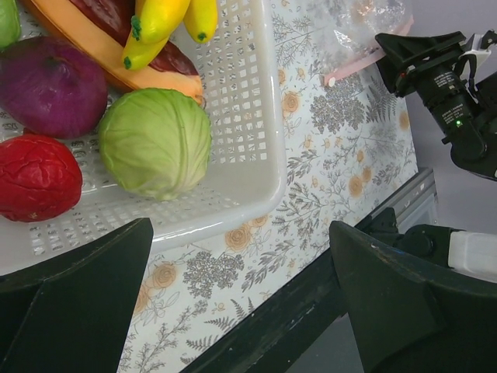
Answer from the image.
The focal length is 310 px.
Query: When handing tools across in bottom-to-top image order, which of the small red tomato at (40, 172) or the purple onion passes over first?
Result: the small red tomato
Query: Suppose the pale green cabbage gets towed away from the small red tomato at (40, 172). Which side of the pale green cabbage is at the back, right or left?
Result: left
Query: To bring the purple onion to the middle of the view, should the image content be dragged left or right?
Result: right
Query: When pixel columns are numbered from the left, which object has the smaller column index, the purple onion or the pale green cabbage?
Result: the purple onion
